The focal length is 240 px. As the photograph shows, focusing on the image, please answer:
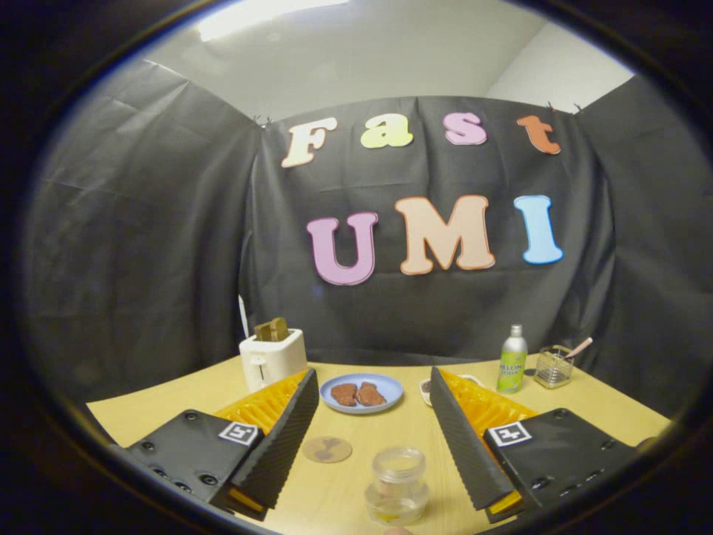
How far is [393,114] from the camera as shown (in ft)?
2.927

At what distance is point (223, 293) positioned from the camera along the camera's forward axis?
0.968 m

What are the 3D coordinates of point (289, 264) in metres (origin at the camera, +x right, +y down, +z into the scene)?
(-0.294, -0.015, 1.033)

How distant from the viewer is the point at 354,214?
92.9 cm

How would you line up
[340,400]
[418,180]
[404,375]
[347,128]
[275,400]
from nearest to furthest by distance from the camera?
[275,400], [340,400], [404,375], [418,180], [347,128]

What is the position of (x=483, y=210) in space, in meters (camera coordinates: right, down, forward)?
(0.433, -0.233, 0.743)

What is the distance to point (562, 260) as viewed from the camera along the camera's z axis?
24.07 inches

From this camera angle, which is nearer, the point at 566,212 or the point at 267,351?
the point at 267,351

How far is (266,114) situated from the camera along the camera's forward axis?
50.08 inches

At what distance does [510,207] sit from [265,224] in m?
1.042

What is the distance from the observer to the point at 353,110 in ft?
3.193

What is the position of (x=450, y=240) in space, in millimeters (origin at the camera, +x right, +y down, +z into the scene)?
(320, -110, 787)

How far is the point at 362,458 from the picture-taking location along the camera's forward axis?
0.265m

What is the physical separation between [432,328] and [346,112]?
120.7 cm

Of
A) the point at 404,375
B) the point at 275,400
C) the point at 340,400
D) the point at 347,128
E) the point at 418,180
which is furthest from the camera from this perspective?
the point at 347,128

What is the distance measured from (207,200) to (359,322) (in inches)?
35.24

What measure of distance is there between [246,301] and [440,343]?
2.943ft

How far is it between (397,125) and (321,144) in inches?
14.52

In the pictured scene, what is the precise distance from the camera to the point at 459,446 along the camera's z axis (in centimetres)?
6.5

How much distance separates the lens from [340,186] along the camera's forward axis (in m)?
0.958

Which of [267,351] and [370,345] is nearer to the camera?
[267,351]

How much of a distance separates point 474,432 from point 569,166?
1093mm

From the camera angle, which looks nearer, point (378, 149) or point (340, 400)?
point (340, 400)
